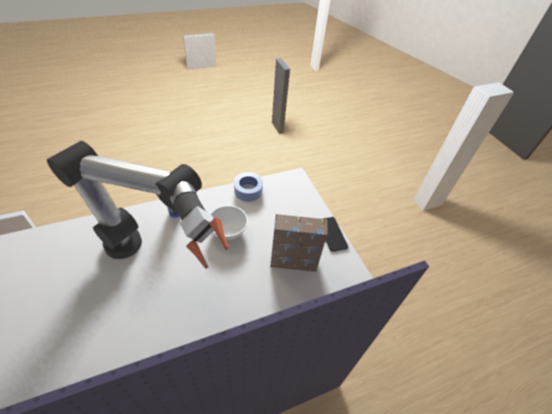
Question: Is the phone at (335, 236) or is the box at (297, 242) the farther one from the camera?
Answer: The phone.

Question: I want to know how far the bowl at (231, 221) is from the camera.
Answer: Approx. 1.27 m.

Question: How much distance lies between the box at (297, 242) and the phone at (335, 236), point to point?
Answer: Approx. 0.26 m.

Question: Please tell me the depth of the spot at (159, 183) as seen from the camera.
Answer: Approx. 0.93 m.

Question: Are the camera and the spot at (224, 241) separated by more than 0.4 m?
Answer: Yes.

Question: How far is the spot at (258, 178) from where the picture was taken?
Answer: Approx. 1.37 m.

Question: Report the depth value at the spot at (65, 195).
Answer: Approx. 2.45 m.

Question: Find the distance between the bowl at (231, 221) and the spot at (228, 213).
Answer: Approx. 0.03 m.

